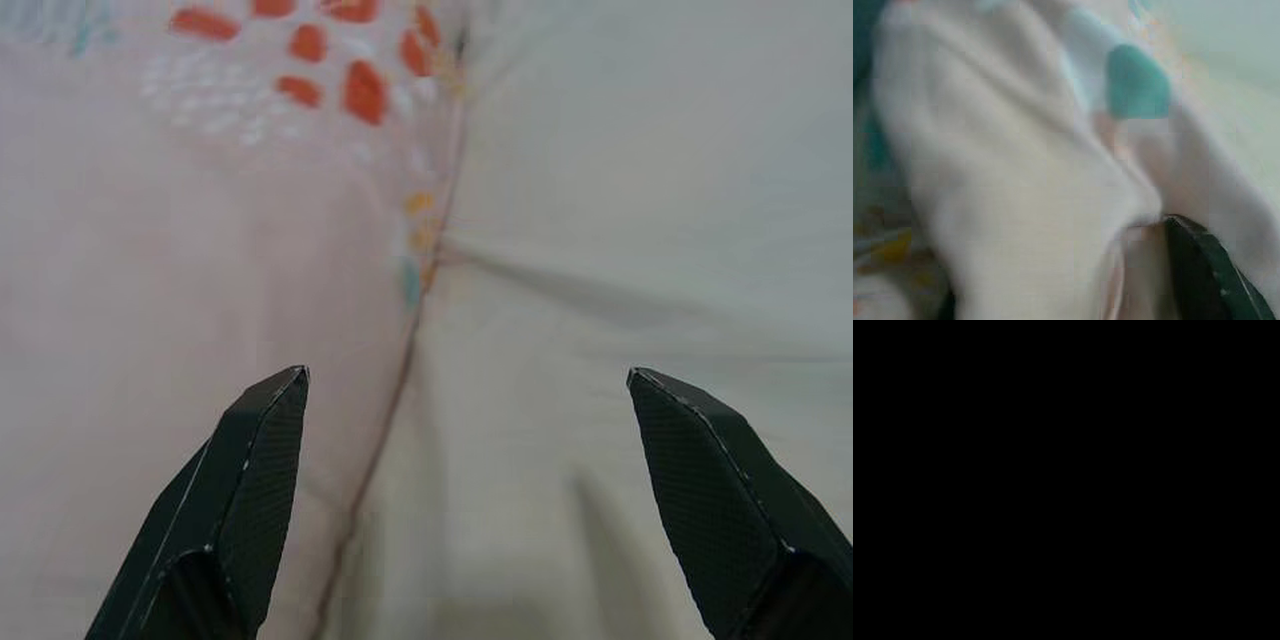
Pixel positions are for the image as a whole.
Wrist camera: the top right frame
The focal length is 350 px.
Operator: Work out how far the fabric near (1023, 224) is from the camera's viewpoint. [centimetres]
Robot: Approx. 6.6 centimetres
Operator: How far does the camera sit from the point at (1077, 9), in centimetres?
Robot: Approx. 9.5 centimetres
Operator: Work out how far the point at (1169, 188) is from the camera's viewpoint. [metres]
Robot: Approx. 0.099 metres
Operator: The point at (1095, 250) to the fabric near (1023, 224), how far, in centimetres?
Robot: Approx. 1.8 centimetres
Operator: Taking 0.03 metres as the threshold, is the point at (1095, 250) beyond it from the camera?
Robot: Yes
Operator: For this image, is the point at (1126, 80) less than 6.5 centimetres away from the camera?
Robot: No
